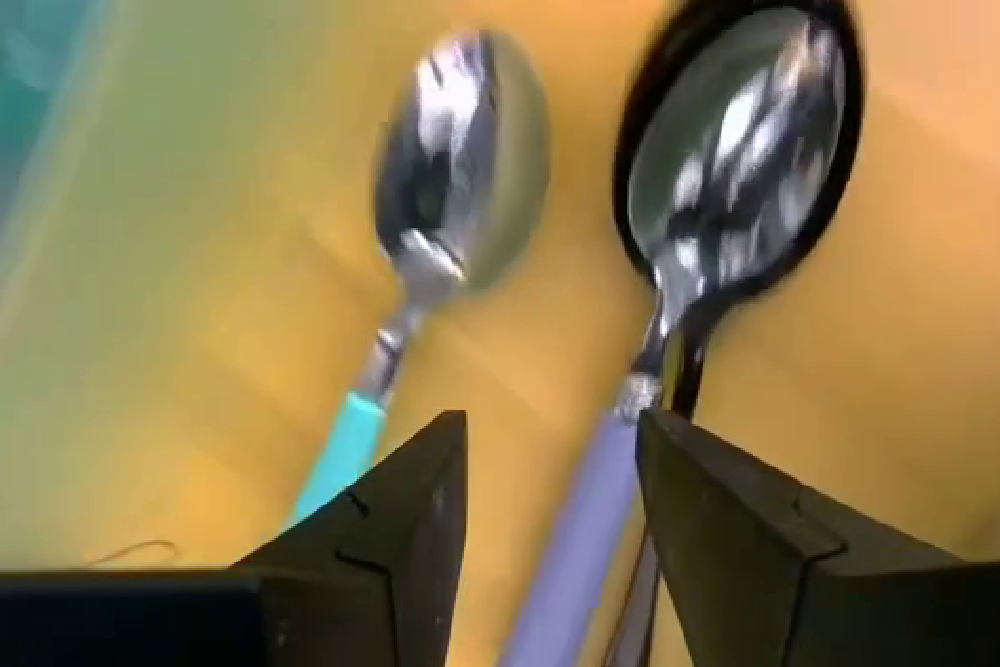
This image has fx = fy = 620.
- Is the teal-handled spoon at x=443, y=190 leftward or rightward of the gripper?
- left
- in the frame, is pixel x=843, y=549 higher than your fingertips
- no
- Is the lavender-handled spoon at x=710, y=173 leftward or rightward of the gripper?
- right
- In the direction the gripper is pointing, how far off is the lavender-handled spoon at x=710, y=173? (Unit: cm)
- 2.6 centimeters
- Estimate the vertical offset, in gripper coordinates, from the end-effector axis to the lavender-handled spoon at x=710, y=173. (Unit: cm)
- up by 4.4 centimeters
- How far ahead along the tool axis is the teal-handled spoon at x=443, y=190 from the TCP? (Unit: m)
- 0.033 meters
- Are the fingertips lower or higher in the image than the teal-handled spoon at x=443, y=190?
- lower
